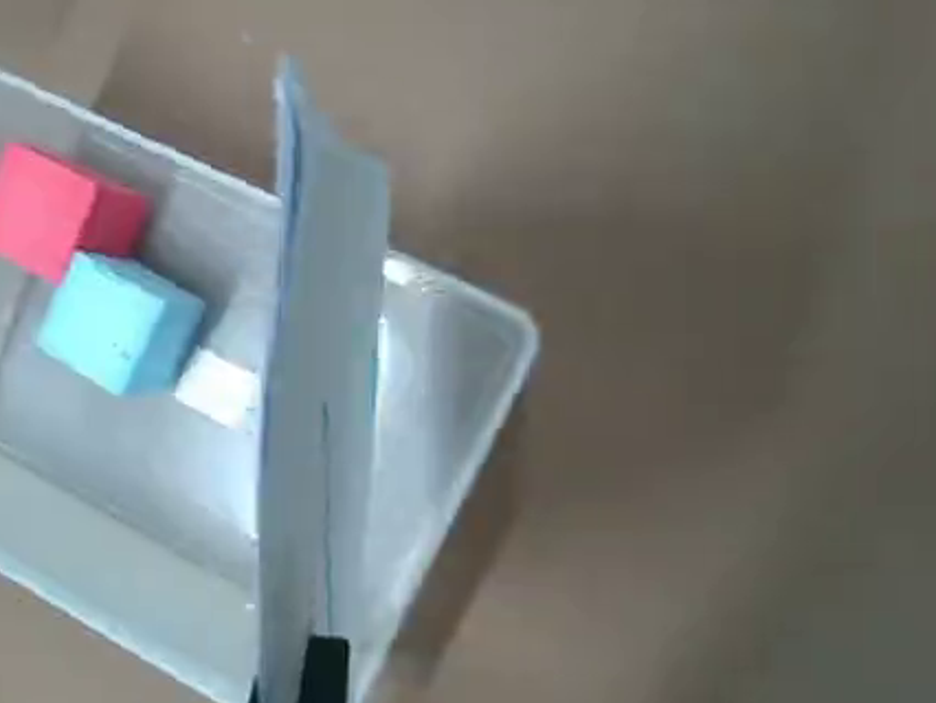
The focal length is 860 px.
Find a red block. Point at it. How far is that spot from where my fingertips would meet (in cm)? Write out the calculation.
Where the fingertips would meet: pixel (310, 682), depth ≈ 15.6 cm
Red block: pixel (51, 207), depth ≈ 47.0 cm
Ahead = object depth - fingertip depth = 47.0 - 15.6 = 31.4 cm
Right of the fingertips ≈ -16.0 cm
Down from the fingertips ≈ -16.0 cm
Total distance = sqrt(ahead^2 + right^2 + down^2) = sqrt(31.4^2 + (-16.0)^2 + (-16.0)^2) = 38.7 cm
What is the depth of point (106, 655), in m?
0.562
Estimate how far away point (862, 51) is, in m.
0.420
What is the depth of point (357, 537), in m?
0.209
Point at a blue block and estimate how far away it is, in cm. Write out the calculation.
Position in the image: (119, 321)
Opposite edges: (54, 293), (186, 359)
Span in pixels = sqrt((186 - 54)^2 + (359 - 293)^2) = 148 px
Actual span ≈ 8.3 cm
Depth = focal length * actual span / span in pixels = 860 * 8.3 / 148 = 48.2 cm
